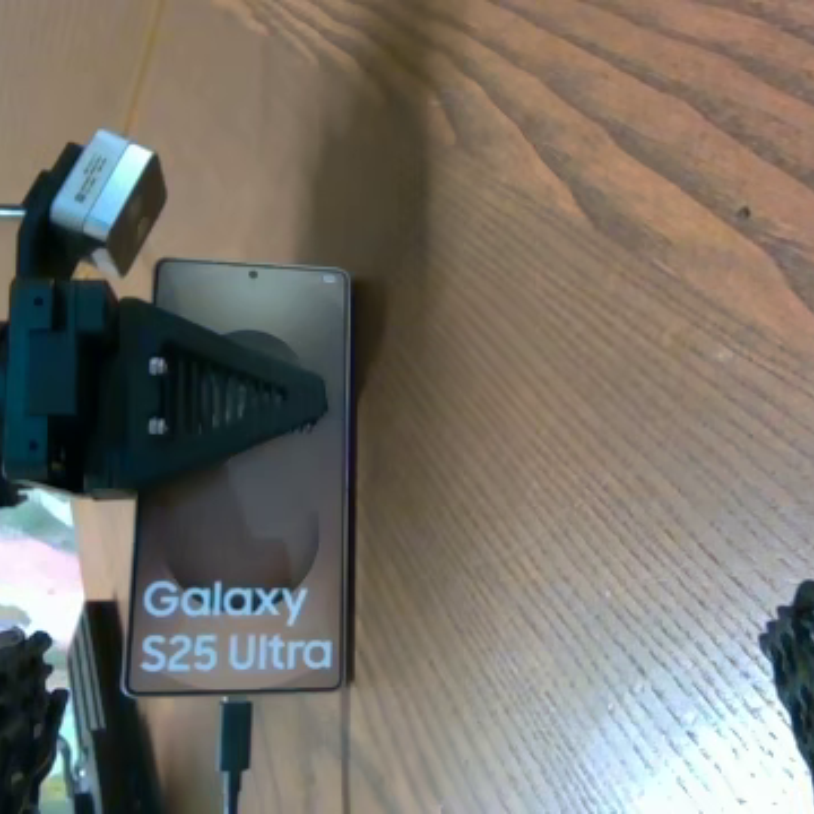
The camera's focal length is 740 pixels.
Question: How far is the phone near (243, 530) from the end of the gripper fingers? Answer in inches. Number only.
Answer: 7.0

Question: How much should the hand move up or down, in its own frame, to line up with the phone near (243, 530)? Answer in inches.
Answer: 3.2 down

